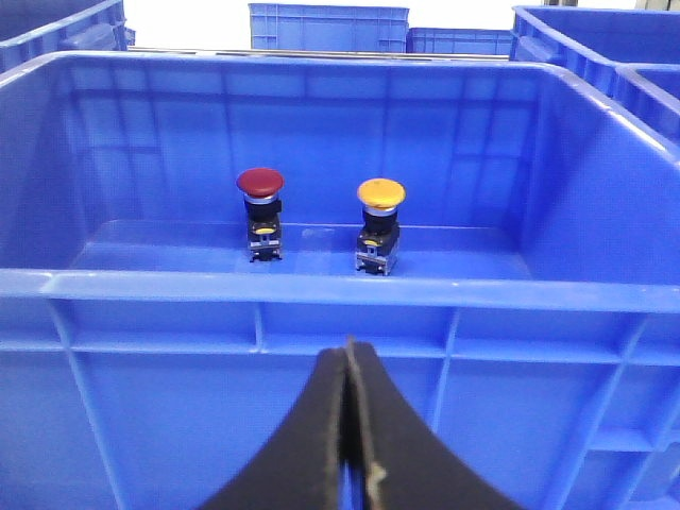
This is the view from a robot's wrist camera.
* **distance camera to the yellow button at (380,193) (mm):** 420
* **the red button at (260,182) range from camera (mm):** 435
* **the point at (95,259) observed depth (mm):** 465
* **more remote of the point at (515,16) and the point at (361,182):** point at (515,16)
* **the point at (572,427) depth (mm):** 221
* **distance from the yellow button at (380,193) to the red button at (260,182) (mm):** 100
